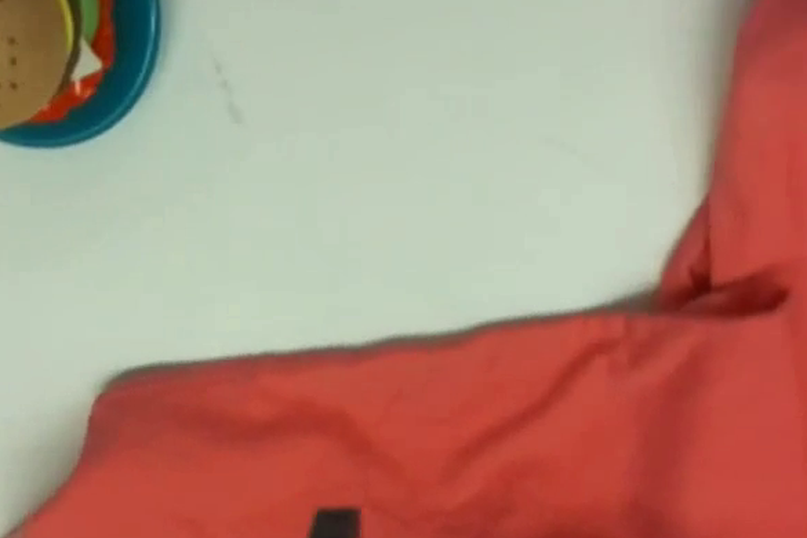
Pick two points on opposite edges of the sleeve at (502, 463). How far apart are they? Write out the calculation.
Actual span ≈ 28.6 cm
Opposite edges: (68, 481), (796, 451)
Span in the image = √((796 − 68)² + (481 − 451)²) = 729 px
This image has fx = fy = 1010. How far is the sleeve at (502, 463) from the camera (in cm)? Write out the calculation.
Distance from the camera = focal length × actual span / span in the image = 1010 × 28.6 / 729 = 39.6 cm
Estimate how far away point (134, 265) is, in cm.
38.7
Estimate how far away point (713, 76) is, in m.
0.34
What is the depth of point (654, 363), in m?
0.38
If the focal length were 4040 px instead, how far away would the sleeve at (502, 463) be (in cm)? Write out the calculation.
Distance from the camera = focal length × actual span / span in the image = 4040 × 28.6 / 729 = 158.5 cm
